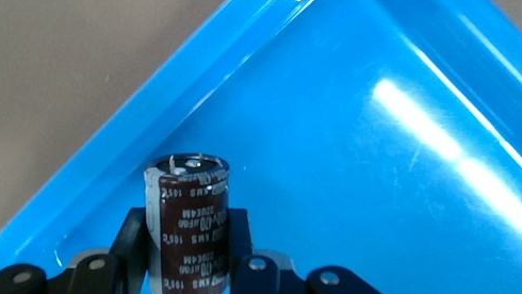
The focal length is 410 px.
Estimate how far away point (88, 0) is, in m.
0.21
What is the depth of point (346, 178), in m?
0.20
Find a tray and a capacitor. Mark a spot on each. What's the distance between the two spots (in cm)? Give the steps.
Tray: at (370, 97), depth ≈ 19.4 cm
Capacitor: at (186, 184), depth ≈ 13.5 cm
Offset across the image ≈ 8.7 cm
Depth offset = 19.4 − 13.5 = 5.9 cm
Distance = √(offset across the image² + depth offset²) = √(8.7² + 5.9²) = 10.5 cm
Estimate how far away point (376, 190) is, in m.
0.20
